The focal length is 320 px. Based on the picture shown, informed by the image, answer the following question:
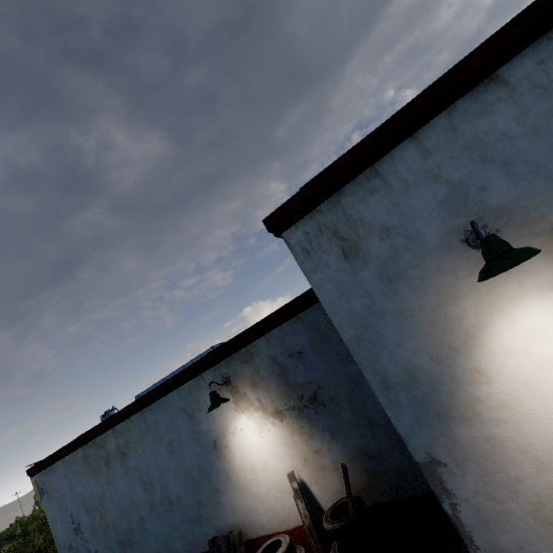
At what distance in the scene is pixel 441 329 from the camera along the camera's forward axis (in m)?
3.20

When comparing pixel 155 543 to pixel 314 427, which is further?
pixel 155 543

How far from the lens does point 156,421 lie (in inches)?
279

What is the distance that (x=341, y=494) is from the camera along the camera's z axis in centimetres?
532

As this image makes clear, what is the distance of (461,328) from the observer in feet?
10.3

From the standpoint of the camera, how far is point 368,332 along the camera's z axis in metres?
3.50

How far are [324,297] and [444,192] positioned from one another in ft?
5.23

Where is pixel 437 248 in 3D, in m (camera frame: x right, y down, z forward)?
(1.57, -0.27, 3.20)

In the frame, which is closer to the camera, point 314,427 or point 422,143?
point 422,143

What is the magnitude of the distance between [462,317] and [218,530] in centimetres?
649

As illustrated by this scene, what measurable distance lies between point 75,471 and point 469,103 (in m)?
11.3

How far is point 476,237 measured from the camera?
2893 millimetres

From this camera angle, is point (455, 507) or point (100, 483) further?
point (100, 483)

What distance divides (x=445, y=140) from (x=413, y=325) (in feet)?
5.96

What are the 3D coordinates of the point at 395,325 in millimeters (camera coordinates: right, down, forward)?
(1230, 512, 3383)

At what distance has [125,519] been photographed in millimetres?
7638

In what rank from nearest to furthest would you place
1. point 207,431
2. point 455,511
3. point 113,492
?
1. point 455,511
2. point 207,431
3. point 113,492

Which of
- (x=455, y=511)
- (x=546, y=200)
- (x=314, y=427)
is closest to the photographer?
(x=546, y=200)

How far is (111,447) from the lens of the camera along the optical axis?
7785 mm

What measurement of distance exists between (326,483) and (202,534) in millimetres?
3253

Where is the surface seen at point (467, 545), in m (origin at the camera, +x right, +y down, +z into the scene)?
(1.85, 2.61, 3.15)

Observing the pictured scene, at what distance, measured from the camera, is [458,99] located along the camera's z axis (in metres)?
3.08

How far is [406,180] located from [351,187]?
55 centimetres
